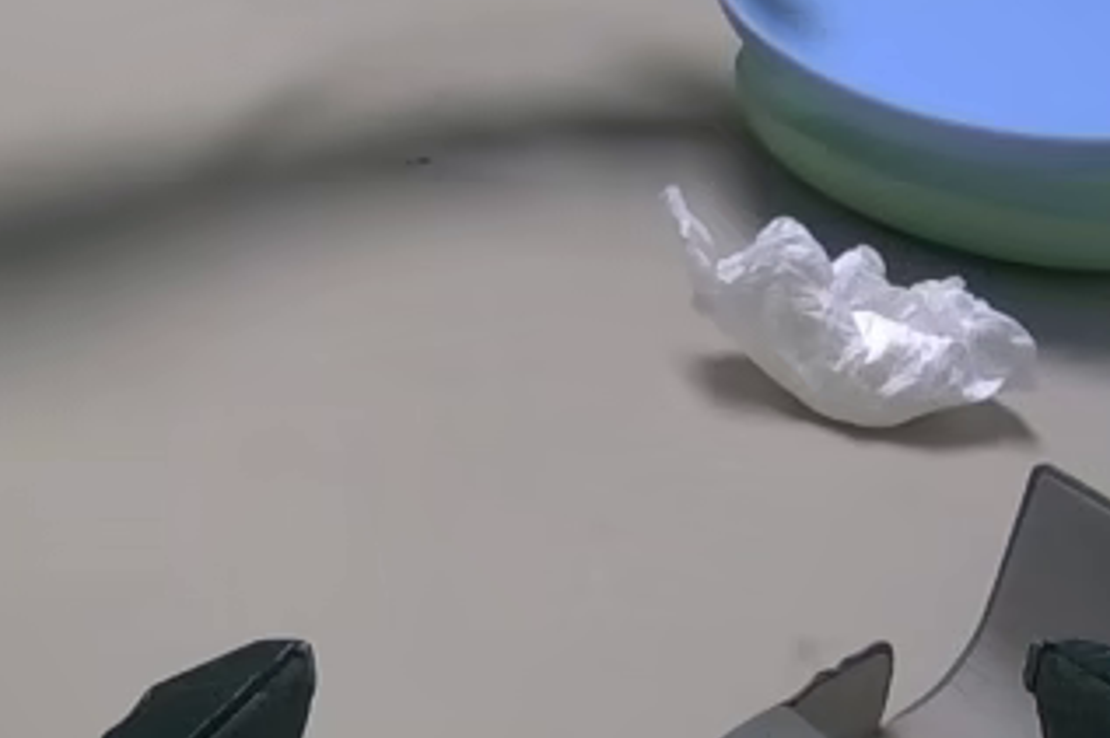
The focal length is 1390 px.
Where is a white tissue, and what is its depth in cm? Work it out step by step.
Pixel: (877, 355)
Edges: (692, 275), (1001, 387)
Apparent size = √((1001 - 692)² + (387 - 275)²) = 329 px
Real size ≈ 8.3 cm
Distance = focal length · real size / apparent size = 1390 · 8.3 / 329 = 35.1 cm
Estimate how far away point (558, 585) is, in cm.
28.2
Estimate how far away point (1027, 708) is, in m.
0.265
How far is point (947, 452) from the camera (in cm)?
34.8
